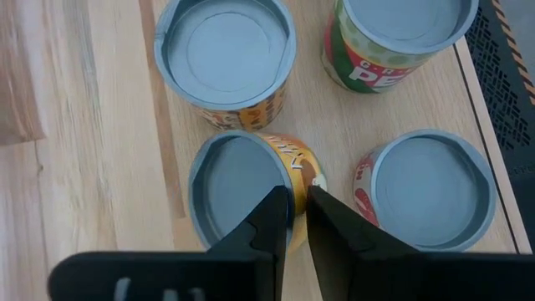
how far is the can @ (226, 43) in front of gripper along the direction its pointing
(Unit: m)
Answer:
The can @ (226, 43) is 0.046 m ahead.
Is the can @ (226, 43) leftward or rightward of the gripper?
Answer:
Left for the can @ (226, 43).
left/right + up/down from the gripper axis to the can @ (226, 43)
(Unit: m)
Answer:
Move 0.032 m left and 0.058 m up.
